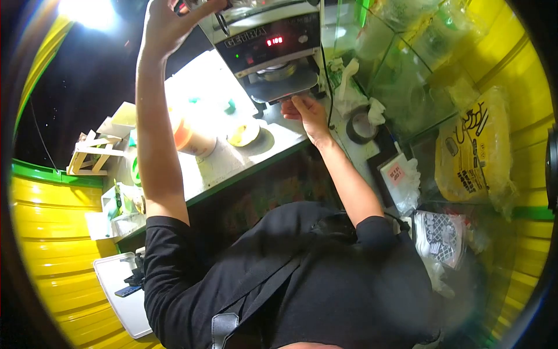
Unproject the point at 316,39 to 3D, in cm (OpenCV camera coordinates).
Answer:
(6.2, -26.8, 29.8)

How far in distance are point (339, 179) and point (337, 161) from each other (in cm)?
4.5

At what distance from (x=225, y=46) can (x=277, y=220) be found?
0.377 metres

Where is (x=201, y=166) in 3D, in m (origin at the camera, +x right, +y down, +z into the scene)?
(-0.305, -0.010, 0.596)

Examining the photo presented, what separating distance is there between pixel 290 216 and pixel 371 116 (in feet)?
1.205

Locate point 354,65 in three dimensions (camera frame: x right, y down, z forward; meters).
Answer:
(0.174, -0.266, 0.382)

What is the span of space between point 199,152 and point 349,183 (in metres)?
0.457

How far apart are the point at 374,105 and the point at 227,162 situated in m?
0.511

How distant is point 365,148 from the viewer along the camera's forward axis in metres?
0.531

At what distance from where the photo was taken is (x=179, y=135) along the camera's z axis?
401 mm

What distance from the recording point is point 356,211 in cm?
39.5

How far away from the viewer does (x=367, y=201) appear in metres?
0.379

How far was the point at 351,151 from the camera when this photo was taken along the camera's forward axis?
1.757 feet

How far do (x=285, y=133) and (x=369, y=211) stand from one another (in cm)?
35.2

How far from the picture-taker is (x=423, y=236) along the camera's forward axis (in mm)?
438

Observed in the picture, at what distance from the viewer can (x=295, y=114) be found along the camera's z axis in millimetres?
453

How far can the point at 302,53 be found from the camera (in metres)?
0.337

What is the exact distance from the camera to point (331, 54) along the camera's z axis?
587mm
